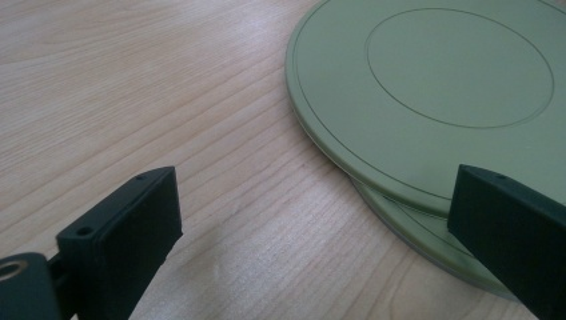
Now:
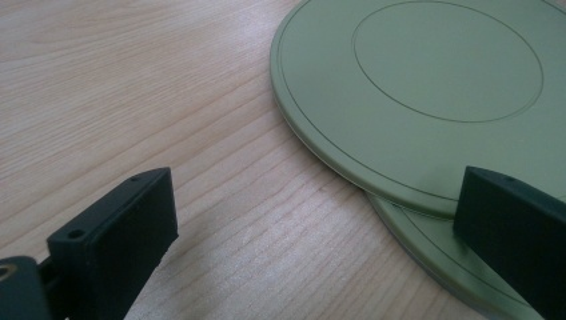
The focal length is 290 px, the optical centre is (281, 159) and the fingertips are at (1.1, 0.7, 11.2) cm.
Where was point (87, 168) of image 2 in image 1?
[94, 152]
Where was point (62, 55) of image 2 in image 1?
[70, 54]
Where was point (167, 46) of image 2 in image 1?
[166, 43]
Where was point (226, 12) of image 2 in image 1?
[220, 11]
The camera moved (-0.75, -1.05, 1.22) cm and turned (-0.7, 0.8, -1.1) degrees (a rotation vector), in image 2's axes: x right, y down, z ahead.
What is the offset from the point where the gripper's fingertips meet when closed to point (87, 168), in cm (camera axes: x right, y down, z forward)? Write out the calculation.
Match in image 1: (94, 152)
Lens distortion: small
With the camera's turn undone = (94, 152) rotated by (0.7, -0.8, 1.1) degrees = (88, 145)
Shift in y = 145 - 168 = -23 px
Pixels from centre = 145 - 159 = -14 px
Depth = (focal length · move down - pixels from centre · move ahead) / shift = (290 · (-1.05) - (-14) · 1.22) / (-23) = (-304.5 - (-17.08)) / (-23) = -287.42 / (-23) = 12.5 cm
Right of the camera = (x - centre x) · depth / focal length = (87 - 281) · 12.5 / 290 = -8.4 cm
Down from the camera = (y - centre y) · depth / focal length = (168 - 159) · 12.5 / 290 = 0.4 cm
From the fingertips = (right, down, depth) - fingertips = (-8.4, 0.4, 12.5) - (1.1, 0.7, 11.2) = (-9.5, -0.3, 1.3) cm
Would closing now pinch that exact spot? no
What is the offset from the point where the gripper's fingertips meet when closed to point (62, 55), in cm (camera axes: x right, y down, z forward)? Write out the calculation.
Match in image 1: (70, 54)
Lens distortion: small
With the camera's turn undone = (70, 54) rotated by (0.7, -0.8, 1.1) degrees = (65, 45)
Shift in y = 45 - 55 = -10 px
Pixels from centre = 45 - 159 = -114 px
Depth = (focal length · move down - pixels from centre · move ahead) / shift = (290 · (-1.05) - (-114) · 1.22) / (-10) = (-304.5 - (-139.08)) / (-10) = -165.42 / (-10) = 16.5 cm
Right of the camera ≈ -12.7 cm
Down from the camera ≈ -6.0 cm
From the fingertips = (right, down, depth) - fingertips = (-12.7, -6.0, 16.5) - (1.1, 0.7, 11.2) = (-13.8, -6.7, 5.3) cm
Would closing now pinch that exact spot? no
